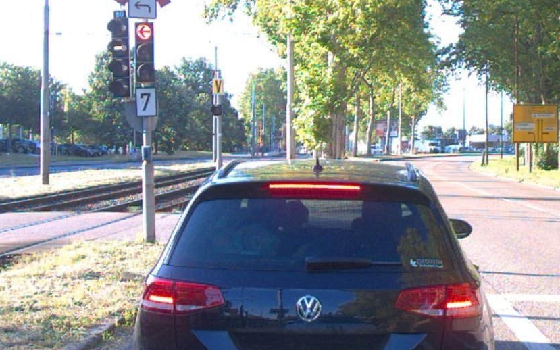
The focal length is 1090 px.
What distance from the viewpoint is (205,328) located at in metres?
4.87

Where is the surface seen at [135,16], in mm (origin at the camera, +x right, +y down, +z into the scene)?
(-2022, -2121, 15493)

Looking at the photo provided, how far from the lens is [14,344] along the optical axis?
25.8 feet

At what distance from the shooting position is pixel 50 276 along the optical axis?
39.7 ft

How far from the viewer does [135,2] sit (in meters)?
15.5

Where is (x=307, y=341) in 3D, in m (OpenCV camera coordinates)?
(0.12, 0.69, 4.75)

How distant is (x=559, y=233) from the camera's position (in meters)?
21.0

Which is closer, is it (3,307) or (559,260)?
(3,307)

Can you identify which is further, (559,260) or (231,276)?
(559,260)

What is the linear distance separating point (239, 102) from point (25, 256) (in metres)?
13.2

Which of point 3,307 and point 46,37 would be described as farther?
point 46,37

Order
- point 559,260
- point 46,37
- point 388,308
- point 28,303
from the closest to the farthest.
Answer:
point 388,308
point 28,303
point 559,260
point 46,37

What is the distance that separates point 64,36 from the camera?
43438 millimetres

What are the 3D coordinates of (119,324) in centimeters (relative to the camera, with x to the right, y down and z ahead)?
(-130, 116, 905)

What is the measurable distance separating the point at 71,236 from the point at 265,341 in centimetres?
1425

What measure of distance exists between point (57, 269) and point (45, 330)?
436cm

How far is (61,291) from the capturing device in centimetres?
1082

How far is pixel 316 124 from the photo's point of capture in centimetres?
4071

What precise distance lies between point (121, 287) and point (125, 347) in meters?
2.75

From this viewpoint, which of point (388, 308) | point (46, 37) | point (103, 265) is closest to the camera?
point (388, 308)

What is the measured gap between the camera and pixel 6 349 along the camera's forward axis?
7.78 meters

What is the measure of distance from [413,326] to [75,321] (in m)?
4.73

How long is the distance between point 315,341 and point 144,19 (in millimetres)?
11321
